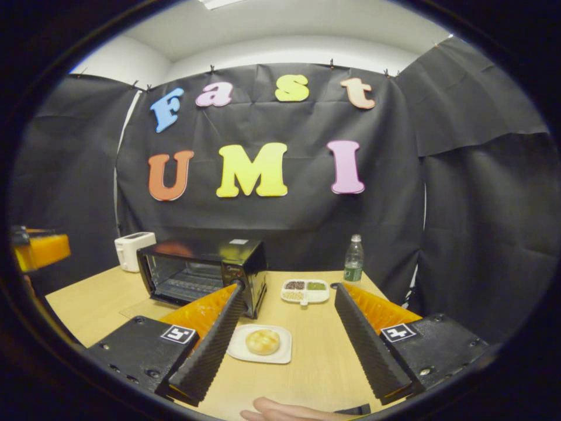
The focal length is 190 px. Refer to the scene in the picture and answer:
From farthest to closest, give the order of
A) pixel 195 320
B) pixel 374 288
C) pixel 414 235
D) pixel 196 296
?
pixel 414 235
pixel 374 288
pixel 196 296
pixel 195 320

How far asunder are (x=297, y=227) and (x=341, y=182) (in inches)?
12.69

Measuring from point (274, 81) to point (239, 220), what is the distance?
94.0 centimetres

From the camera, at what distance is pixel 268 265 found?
0.885 metres

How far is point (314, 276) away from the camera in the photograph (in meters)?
0.705

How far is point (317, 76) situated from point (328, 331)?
1.383m

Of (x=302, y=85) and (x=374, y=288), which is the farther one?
(x=302, y=85)

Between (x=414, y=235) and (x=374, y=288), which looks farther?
(x=414, y=235)

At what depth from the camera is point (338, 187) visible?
2.831ft

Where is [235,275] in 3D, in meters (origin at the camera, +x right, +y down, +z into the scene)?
(-0.102, 0.167, 0.396)

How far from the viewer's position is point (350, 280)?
53.5cm

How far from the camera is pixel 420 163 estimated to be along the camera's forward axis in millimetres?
824

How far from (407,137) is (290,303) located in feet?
3.660

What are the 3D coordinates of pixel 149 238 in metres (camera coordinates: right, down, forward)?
(-0.638, 0.148, 0.743)

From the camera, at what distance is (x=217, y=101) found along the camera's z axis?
0.884 m

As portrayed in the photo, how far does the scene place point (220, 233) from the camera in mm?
895

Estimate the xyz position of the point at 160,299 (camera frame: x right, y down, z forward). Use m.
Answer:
(-0.357, 0.293, 0.411)

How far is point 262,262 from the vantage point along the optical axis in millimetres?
598

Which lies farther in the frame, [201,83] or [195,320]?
[201,83]

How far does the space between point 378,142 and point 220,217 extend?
938 millimetres

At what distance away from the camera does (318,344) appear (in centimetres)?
31.4

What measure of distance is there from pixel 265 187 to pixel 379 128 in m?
0.721

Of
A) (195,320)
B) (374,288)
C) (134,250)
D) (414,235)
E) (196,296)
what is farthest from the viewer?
(414,235)
